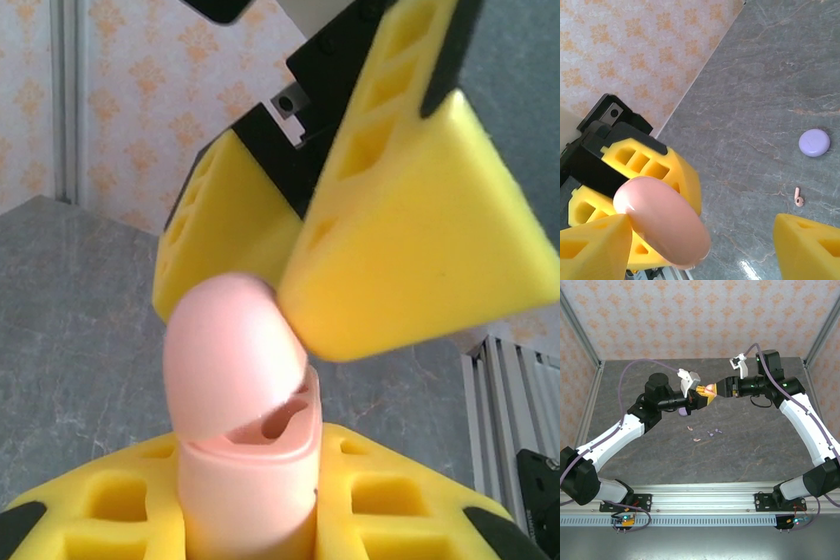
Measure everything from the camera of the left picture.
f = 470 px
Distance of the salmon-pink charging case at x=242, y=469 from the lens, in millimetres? 55 mm
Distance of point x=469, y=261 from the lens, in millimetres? 67 mm
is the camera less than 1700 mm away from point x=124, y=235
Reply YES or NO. YES
